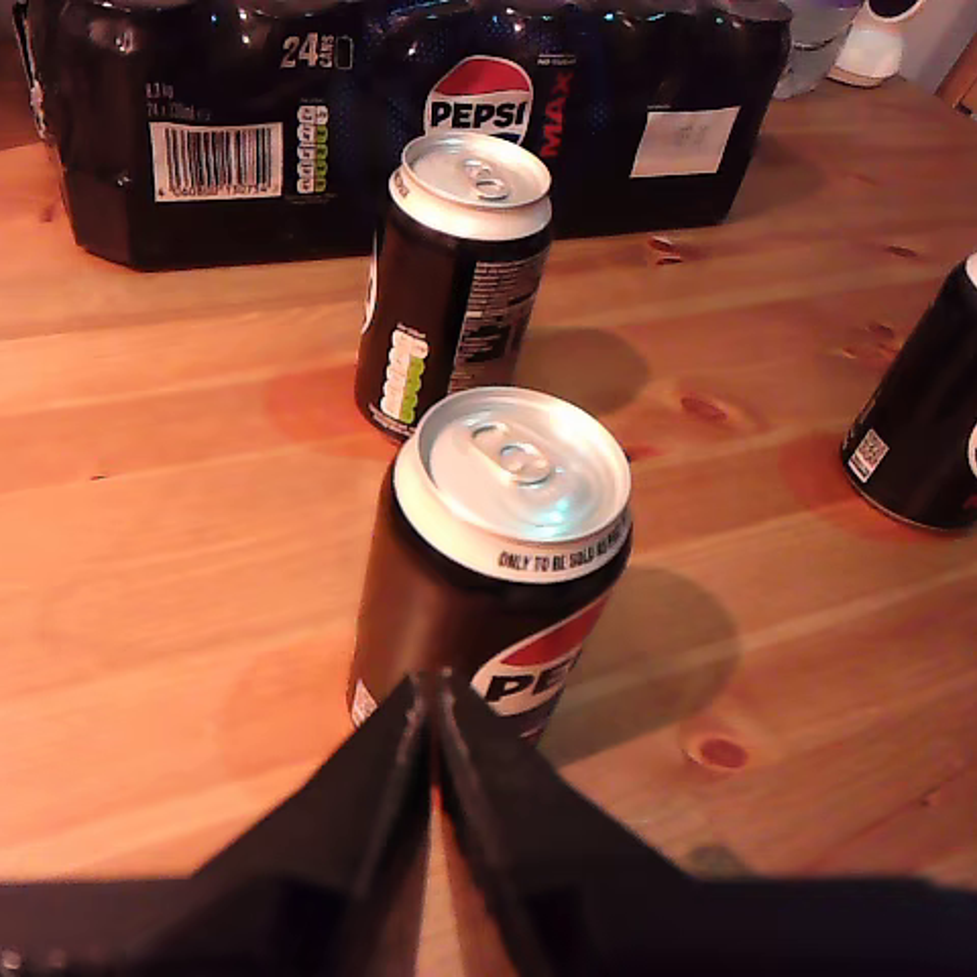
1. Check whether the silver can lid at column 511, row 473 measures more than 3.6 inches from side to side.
no
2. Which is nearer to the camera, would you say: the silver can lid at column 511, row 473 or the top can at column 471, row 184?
the silver can lid
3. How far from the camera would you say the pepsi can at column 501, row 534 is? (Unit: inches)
approximately 8.2 inches
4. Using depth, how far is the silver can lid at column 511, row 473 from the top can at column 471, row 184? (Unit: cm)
approximately 14.4 centimetres
